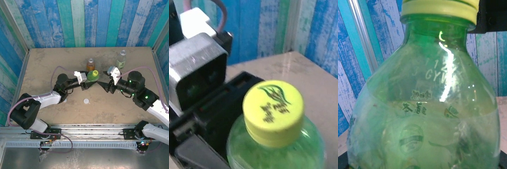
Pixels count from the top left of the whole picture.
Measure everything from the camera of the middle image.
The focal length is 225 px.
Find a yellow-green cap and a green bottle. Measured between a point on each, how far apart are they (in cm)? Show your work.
Yellow-green cap: at (272, 105), depth ≈ 10.4 cm
Green bottle: at (280, 163), depth ≈ 12.6 cm
Gap across the image ≈ 3.3 cm
Depth gap = 12.6 - 10.4 = 2.2 cm
Straight-line distance = sqrt(gap across the image^2 + depth gap^2) = sqrt(3.3^2 + 2.2^2) = 4.0 cm
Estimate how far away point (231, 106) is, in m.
0.189
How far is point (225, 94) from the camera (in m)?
0.196
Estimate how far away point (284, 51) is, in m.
0.963
